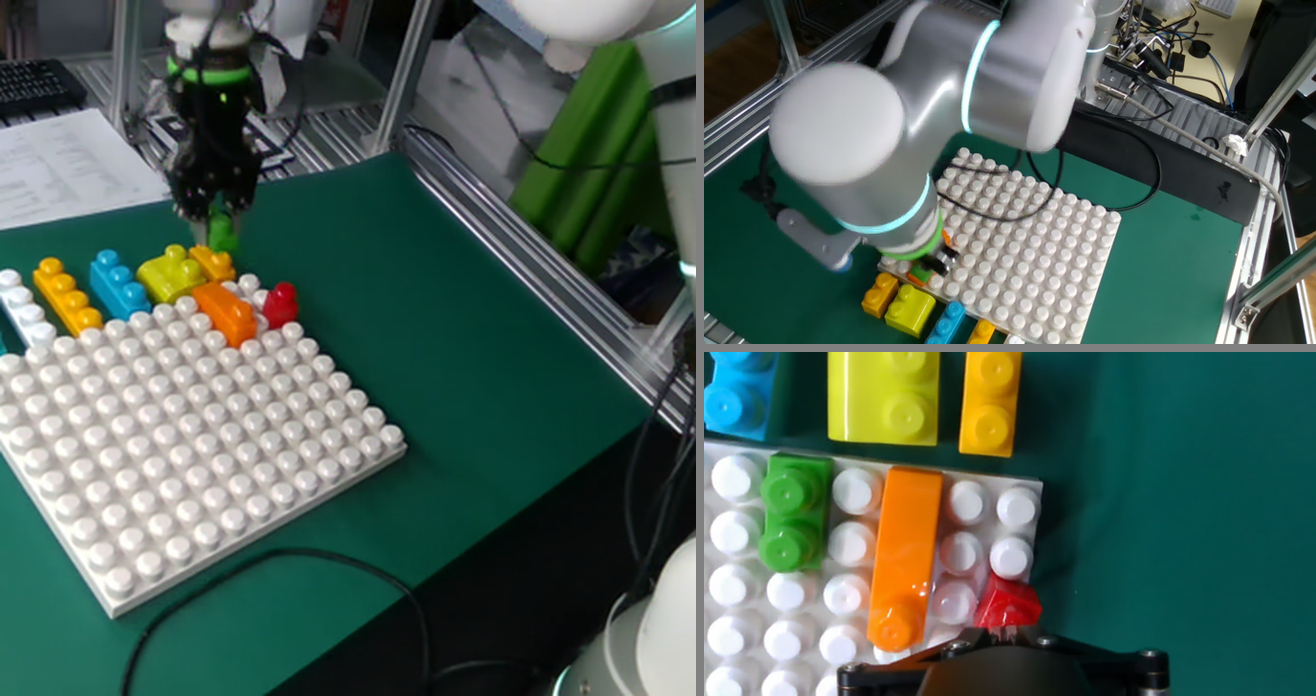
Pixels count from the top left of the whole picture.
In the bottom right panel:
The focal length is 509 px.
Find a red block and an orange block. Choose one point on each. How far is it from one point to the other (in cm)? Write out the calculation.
Red block: at (1008, 603), depth ≈ 29.9 cm
Orange block: at (905, 557), depth ≈ 29.0 cm
Gap in the image plane ≈ 6.5 cm
Depth gap = 29.9 - 29.0 = 0.9 cm
Straight-line distance = √(gap in the image plane² + depth gap²) = √(6.5² + 0.9²) = 6.6 cm
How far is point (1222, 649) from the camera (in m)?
0.391
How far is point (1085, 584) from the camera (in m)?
0.368
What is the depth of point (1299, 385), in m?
0.360
